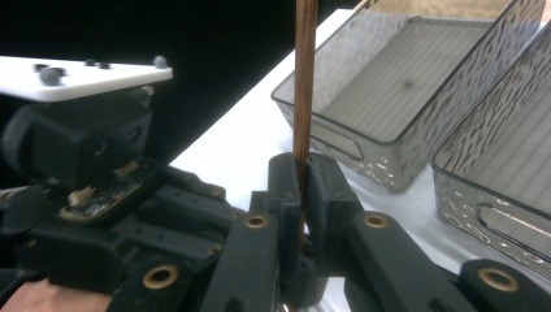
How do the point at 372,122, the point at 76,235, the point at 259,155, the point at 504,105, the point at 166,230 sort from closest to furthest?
the point at 76,235 → the point at 166,230 → the point at 504,105 → the point at 372,122 → the point at 259,155

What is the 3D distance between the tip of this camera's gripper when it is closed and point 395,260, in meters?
0.062

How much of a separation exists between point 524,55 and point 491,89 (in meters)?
0.044

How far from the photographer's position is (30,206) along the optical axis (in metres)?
0.115

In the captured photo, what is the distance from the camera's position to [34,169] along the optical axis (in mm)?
108

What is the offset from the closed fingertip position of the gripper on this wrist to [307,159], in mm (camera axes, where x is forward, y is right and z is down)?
(-26, 1, -6)

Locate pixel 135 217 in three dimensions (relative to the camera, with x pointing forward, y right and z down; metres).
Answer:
(0.136, -0.067, 0.030)

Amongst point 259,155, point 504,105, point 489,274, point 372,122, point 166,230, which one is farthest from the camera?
point 259,155

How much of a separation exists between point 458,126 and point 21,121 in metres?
0.231

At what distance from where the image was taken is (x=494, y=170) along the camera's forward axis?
23.5 cm

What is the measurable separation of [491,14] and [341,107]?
0.205 meters

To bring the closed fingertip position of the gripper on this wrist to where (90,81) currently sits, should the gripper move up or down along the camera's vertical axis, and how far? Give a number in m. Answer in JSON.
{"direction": "up", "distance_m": 0.037}

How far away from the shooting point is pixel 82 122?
0.113 meters

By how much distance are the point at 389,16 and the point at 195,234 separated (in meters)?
0.382

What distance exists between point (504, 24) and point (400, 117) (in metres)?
0.115

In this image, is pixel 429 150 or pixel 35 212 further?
pixel 429 150

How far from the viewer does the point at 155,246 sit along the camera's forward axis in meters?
0.121

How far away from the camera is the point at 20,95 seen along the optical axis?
0.329ft

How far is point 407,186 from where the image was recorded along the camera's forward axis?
25.9 centimetres

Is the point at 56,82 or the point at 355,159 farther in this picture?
the point at 355,159

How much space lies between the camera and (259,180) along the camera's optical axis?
13.57 inches

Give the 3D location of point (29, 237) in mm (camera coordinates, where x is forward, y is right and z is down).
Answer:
(108, -94, 31)

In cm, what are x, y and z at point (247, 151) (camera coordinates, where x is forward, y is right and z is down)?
(38.5, -3.7, -0.6)

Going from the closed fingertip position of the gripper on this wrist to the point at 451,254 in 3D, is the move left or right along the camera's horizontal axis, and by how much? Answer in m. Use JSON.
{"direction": "right", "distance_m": 0.127}

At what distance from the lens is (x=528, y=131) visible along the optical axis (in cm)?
24.2

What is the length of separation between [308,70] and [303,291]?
74mm

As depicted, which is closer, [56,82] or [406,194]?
[56,82]
